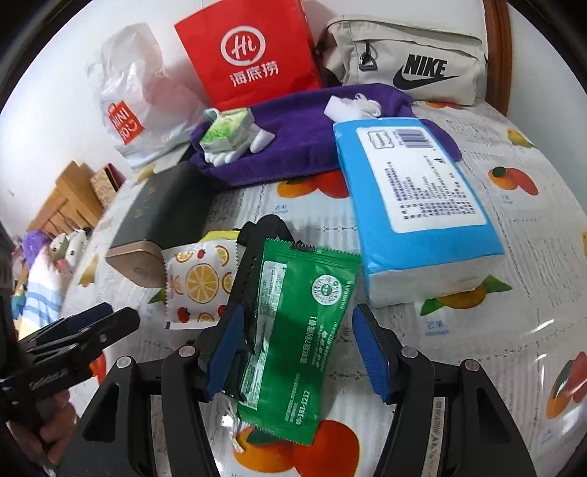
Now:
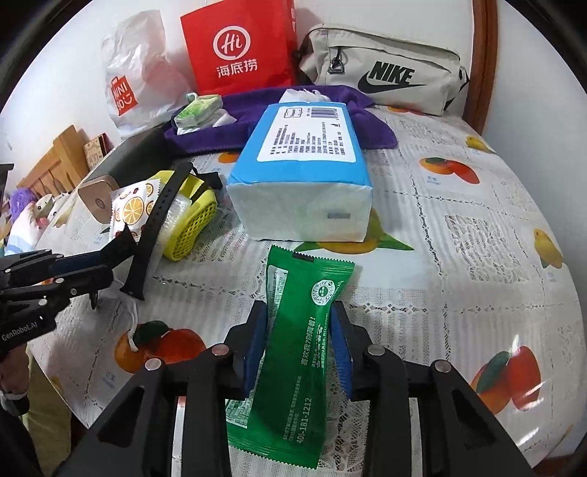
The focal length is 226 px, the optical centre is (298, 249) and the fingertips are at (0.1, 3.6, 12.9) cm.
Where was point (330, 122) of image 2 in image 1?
[432, 156]
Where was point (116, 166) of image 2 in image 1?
[153, 223]
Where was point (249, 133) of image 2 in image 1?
[311, 157]
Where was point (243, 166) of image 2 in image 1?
[377, 239]
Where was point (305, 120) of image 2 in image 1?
[403, 153]
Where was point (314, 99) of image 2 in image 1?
[375, 110]
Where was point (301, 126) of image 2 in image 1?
[407, 165]
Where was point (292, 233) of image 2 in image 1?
[415, 296]
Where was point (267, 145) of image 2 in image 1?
[390, 201]
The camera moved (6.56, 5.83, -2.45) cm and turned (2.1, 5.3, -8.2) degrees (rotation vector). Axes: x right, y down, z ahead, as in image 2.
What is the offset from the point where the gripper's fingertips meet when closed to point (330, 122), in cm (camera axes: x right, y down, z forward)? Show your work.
Match in image 1: (432, 156)
Lens distortion: too large to triangulate
Depth by eye ≈ 16.8 cm
Right of the camera ≈ 2.7 cm
Down from the camera ≈ -10.7 cm
Offset = (right, down, depth) − fingertips = (2.7, -10.7, 16.8) − (0.1, 3.6, 12.9) = (2.6, -14.3, 3.9) cm
If I closed now, would that point be between the fingertips? no
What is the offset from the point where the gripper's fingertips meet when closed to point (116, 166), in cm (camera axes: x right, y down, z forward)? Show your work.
Match in image 1: (153, 223)
Lens distortion: too large to triangulate
Depth by eye ≈ 17.5 cm
Right of the camera ≈ -20.0 cm
Down from the camera ≈ -9.2 cm
Offset = (right, down, depth) − fingertips = (-20.0, -9.2, 17.5) − (0.1, 3.6, 12.9) = (-20.1, -12.8, 4.6) cm
If I closed now, would that point be between the fingertips? no
